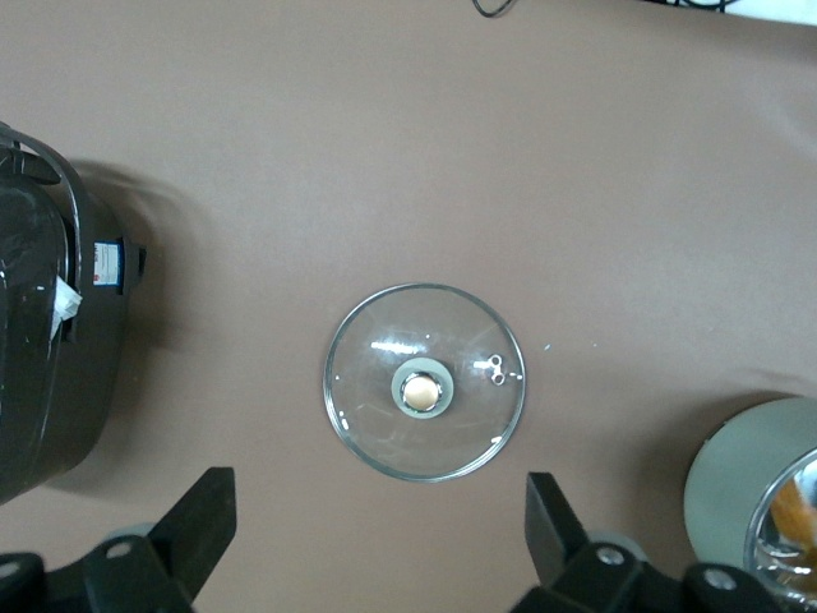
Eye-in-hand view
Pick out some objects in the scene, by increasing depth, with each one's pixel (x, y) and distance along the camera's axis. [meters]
black plastic appliance: [69, 270]; 0.467 m
glass pot lid: [424, 382]; 0.535 m

